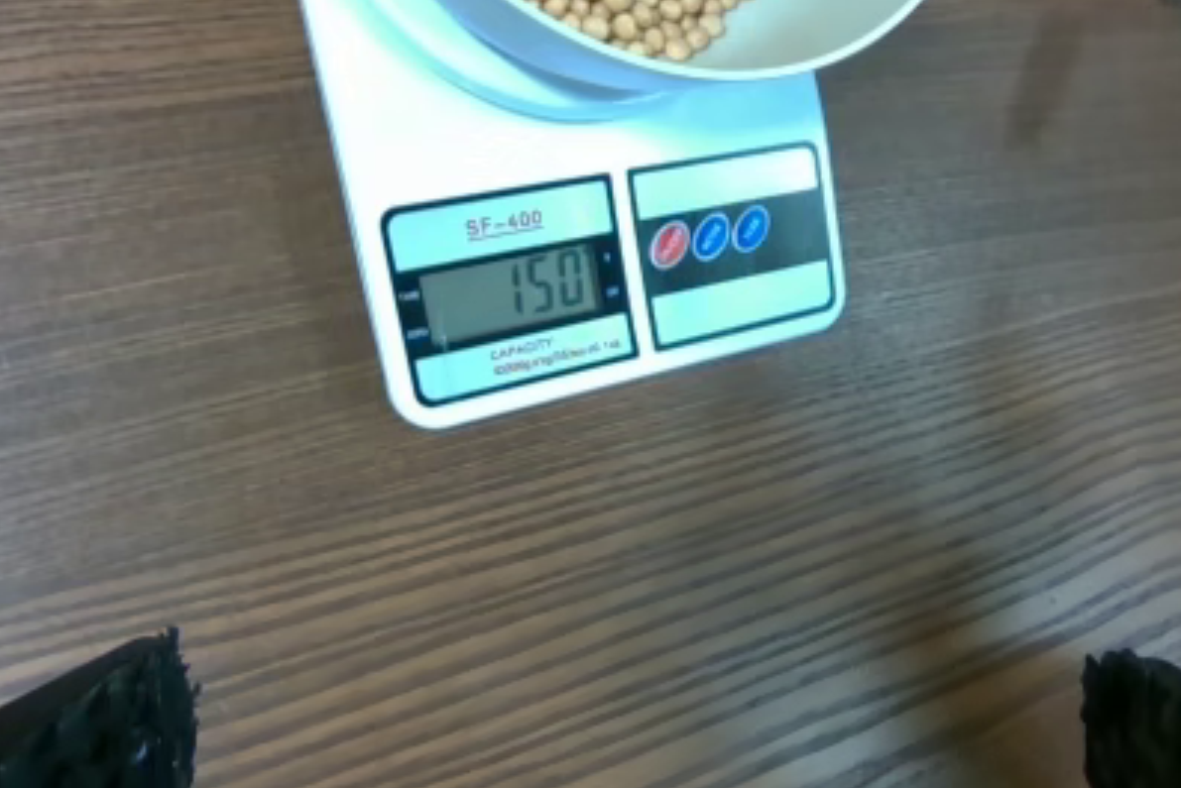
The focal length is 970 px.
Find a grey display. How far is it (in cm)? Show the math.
Position in the image: (525, 292)
Opposite edges: (426, 313), (597, 276)
Size in the image = √((597 − 426)² + (313 − 276)²) = 175 px
True size ≈ 5.1 cm
Distance from the camera = focal length × true size ÷ size in the image = 970 × 5.1 ÷ 175 = 28.3 cm
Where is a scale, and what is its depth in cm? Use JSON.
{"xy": [596, 224], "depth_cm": 28.2}
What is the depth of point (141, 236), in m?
0.252
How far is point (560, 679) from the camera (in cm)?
29.7
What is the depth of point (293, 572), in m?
0.267
